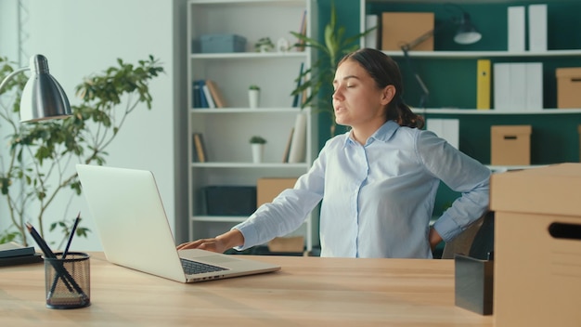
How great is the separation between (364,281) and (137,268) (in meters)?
0.55

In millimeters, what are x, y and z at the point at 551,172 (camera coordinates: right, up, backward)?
(393, -13, -1205)

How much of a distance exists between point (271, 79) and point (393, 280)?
382 centimetres

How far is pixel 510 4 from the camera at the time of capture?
5.32 metres

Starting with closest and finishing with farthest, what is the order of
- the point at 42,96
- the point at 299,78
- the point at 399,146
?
the point at 42,96, the point at 399,146, the point at 299,78

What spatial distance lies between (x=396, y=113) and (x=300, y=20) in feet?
9.50

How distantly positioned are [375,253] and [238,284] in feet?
2.78

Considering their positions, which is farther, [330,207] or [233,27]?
[233,27]

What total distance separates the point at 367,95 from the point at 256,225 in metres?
0.58

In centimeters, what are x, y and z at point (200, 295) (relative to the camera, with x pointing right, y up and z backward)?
(-18, -27, -164)

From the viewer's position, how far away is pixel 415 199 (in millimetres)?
2545

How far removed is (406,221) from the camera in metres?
2.53

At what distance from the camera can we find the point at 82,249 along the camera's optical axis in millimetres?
5266

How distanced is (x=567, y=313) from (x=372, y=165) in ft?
4.72

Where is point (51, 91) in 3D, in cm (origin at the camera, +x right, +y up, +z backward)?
(-55, 17, -184)

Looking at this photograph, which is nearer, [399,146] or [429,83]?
[399,146]

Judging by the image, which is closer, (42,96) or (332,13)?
(42,96)

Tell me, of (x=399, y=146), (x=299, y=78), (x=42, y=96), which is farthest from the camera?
(x=299, y=78)

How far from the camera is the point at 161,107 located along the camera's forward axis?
5.21 metres

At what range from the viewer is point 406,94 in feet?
17.7

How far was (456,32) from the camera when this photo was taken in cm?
533

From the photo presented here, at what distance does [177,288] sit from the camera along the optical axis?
1.72 meters

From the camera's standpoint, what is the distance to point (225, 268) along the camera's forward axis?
1.89 metres
